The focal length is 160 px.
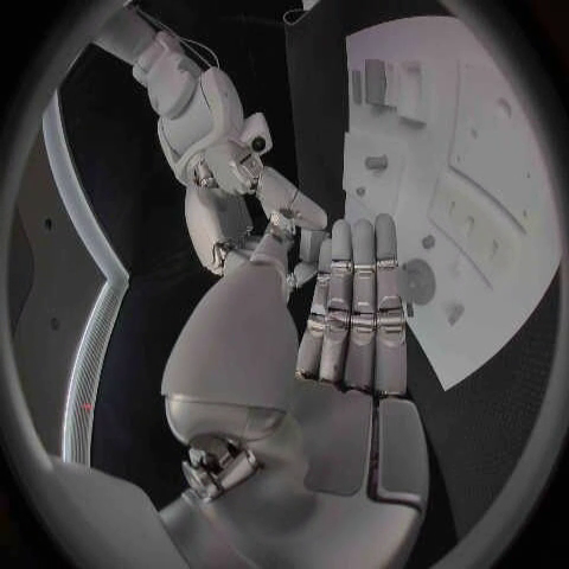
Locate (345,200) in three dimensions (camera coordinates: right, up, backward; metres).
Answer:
(0.137, 0.158, -0.349)

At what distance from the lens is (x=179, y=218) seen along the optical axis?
114.3cm

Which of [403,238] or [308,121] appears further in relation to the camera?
[308,121]

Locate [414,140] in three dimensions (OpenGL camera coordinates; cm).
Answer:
(15.7, 14.2, -13.2)

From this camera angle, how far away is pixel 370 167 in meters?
0.19

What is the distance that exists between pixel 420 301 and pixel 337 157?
298 mm

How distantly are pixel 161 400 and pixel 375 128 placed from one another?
1141 millimetres

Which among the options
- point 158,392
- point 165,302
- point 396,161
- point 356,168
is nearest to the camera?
point 396,161

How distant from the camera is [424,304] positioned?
0.20m

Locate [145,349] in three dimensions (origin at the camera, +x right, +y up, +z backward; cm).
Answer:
(-95.4, -34.7, -81.0)

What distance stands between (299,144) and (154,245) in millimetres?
1474

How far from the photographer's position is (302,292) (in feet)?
2.82

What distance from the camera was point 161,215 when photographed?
1064 mm

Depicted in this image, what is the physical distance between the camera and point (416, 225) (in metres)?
0.18

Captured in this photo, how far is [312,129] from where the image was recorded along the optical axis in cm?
38.0

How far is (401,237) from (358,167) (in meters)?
0.13

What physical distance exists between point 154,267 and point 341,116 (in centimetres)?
177.8

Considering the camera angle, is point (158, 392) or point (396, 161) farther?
point (158, 392)

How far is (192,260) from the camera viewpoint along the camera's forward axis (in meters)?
1.20

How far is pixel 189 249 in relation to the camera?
1.30m

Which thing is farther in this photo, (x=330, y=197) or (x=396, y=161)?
(x=330, y=197)

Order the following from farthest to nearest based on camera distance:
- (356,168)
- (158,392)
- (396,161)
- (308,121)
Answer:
1. (158,392)
2. (308,121)
3. (356,168)
4. (396,161)

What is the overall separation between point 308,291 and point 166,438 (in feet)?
3.15
